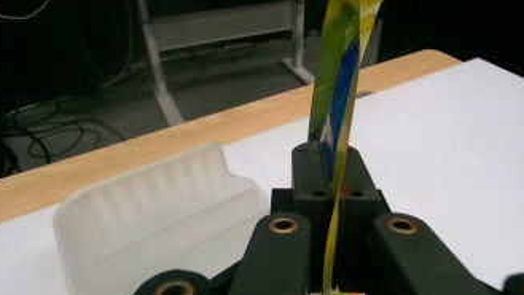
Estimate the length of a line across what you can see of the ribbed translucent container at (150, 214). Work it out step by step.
Real size ~ 15.1 cm
Opposite edges: (66, 280), (245, 177)
Size in the image = sqrt((245 - 66)**2 + (280 - 177)**2) = 207 px
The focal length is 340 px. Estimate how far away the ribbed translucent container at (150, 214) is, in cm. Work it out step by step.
Distance = focal length * real size / size in the image = 340 * 15.1 / 207 = 24.8 cm
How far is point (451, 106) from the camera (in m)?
0.493
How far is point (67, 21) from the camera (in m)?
1.288
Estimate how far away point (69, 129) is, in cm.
150.6
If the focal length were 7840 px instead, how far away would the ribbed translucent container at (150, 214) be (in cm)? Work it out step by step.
Distance = focal length * real size / size in the image = 7840 * 15.1 / 207 = 571.9 cm
